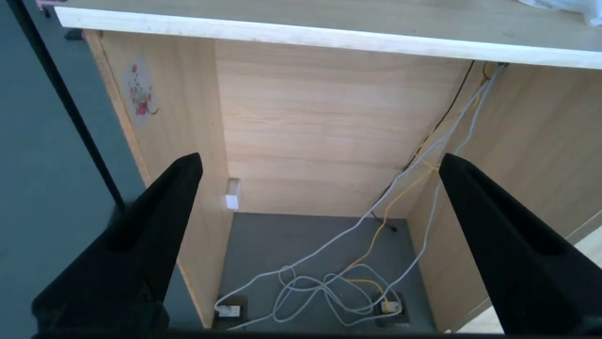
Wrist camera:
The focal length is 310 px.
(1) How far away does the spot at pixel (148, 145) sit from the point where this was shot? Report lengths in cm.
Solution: 44.6 centimeters
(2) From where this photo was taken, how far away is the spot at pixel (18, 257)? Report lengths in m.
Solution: 1.063 meters
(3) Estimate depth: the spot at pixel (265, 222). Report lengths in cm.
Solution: 125.2 centimeters
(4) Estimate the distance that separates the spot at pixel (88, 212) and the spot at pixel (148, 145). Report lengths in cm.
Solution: 94.6 centimeters
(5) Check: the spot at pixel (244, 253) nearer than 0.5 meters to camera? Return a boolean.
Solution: false
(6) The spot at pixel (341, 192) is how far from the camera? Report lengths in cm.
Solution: 119.6 centimeters
